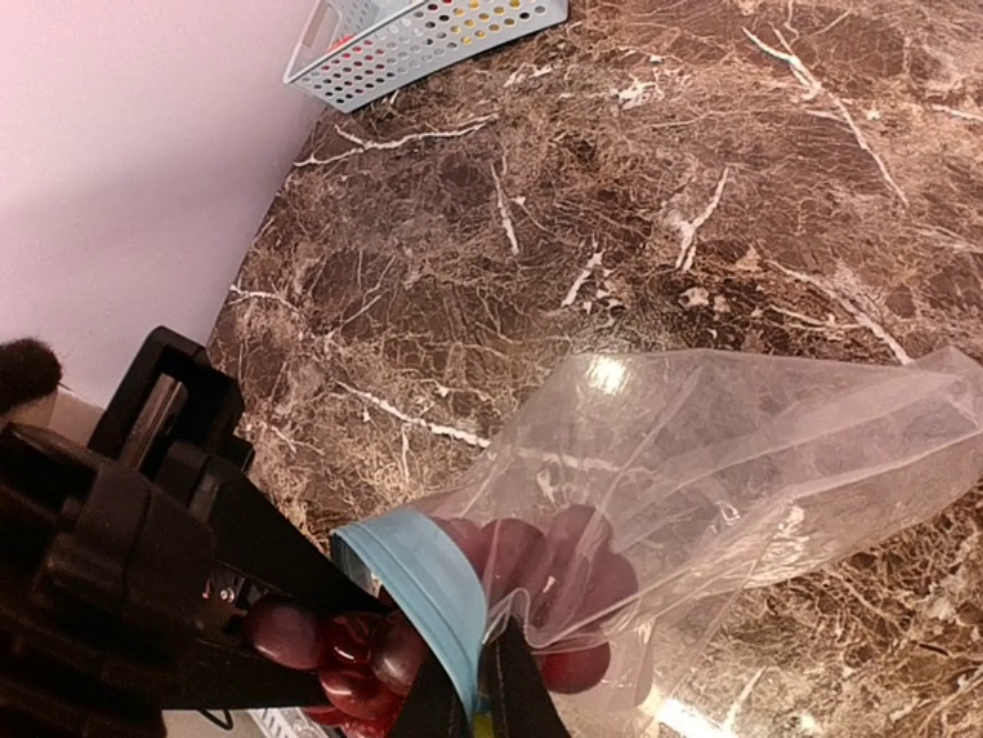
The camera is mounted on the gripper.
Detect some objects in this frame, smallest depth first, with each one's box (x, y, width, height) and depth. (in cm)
1. red grape: [244, 595, 83, 75], 9.9 cm
2. red grape: [318, 667, 84, 53], 10.0 cm
3. red grape: [321, 612, 63, 52], 10.7 cm
4. light blue plastic basket: [284, 0, 284, 112], 42.1 cm

